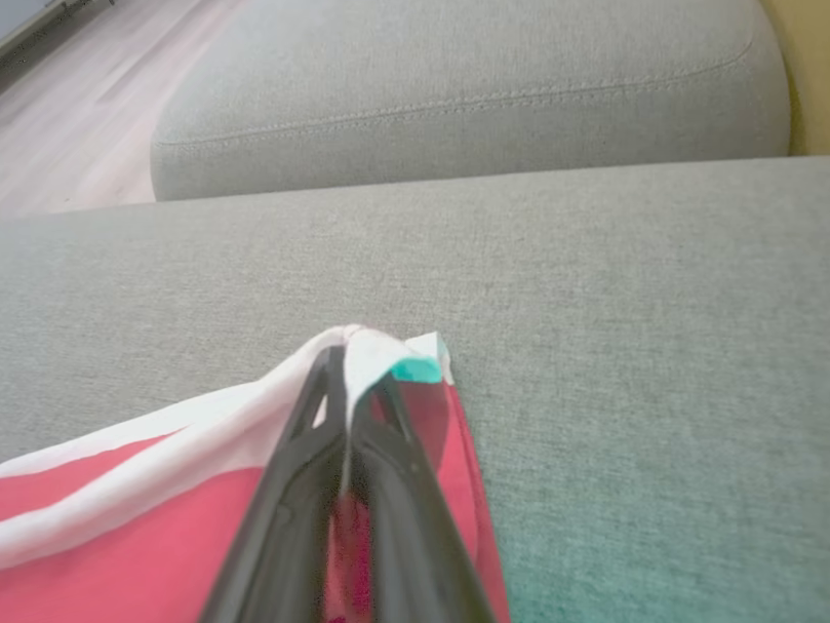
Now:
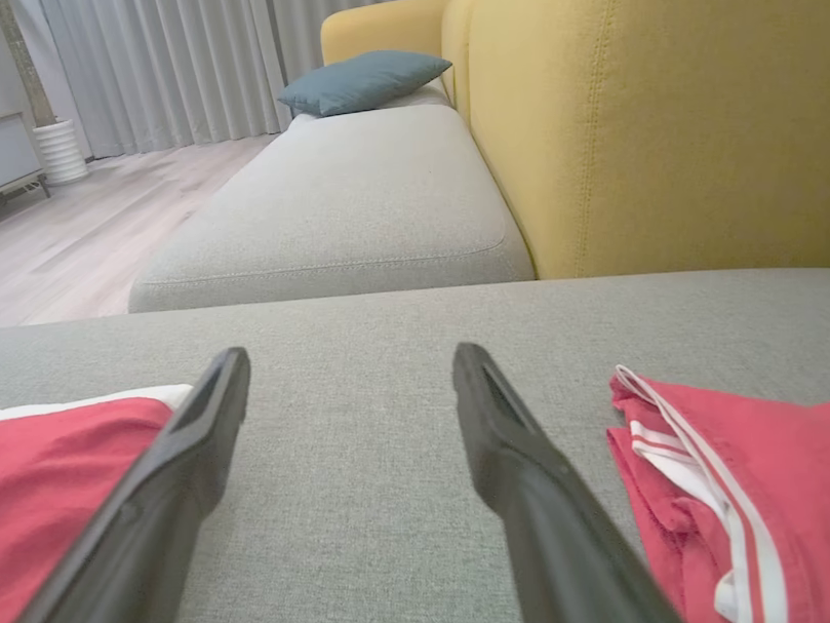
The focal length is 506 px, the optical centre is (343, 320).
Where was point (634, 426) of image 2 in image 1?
out of view
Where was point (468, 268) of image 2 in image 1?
[678, 105]
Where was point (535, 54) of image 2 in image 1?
out of view
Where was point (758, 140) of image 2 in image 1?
out of view
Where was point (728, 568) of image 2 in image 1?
out of view
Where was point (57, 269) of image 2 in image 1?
[122, 96]
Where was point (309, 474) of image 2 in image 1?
out of view
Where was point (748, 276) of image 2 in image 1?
out of view
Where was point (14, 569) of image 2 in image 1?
out of view
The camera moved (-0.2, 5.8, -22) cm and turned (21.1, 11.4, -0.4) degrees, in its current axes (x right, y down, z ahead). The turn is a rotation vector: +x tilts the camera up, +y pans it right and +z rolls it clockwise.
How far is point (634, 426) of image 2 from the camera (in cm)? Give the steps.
In image 1: out of view, so can't triangulate
Depth ≈ 24.6 cm
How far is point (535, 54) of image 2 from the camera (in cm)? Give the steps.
In image 1: out of view, so can't triangulate
Depth ≈ 61.0 cm
